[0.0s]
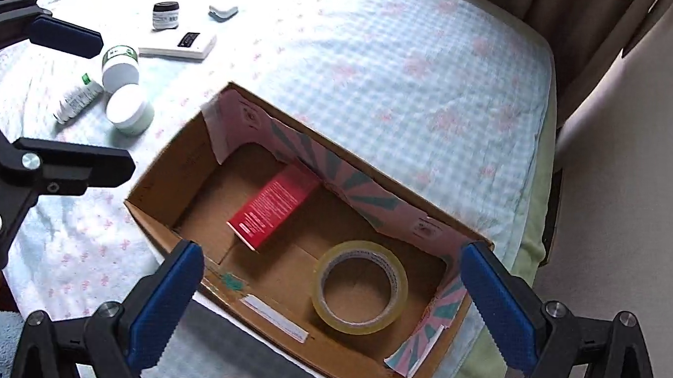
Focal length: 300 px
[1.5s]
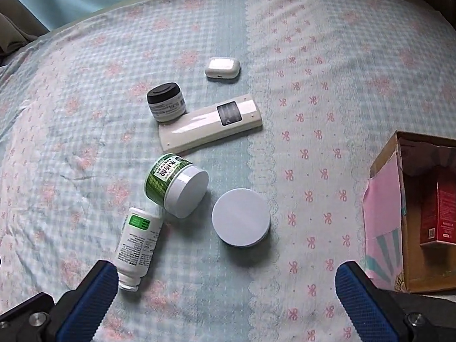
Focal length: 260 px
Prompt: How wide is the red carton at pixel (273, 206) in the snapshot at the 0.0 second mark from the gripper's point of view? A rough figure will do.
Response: 4 cm

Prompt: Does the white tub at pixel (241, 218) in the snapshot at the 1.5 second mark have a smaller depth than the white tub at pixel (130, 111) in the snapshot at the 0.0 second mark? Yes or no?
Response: Yes

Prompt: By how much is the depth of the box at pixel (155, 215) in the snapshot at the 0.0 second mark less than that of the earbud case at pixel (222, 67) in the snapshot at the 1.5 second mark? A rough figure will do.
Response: 11 cm

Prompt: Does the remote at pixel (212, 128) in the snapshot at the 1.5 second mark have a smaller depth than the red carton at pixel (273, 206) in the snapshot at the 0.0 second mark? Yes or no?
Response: No

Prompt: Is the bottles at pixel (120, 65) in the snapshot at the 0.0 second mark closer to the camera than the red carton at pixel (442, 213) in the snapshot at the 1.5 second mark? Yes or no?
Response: No

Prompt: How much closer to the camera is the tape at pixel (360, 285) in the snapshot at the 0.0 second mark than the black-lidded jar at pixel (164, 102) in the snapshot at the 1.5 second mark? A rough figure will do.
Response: 5 cm

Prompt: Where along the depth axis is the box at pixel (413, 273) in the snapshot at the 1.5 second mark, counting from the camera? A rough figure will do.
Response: 26 cm

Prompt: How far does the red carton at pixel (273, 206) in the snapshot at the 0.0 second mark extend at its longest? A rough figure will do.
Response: 10 cm

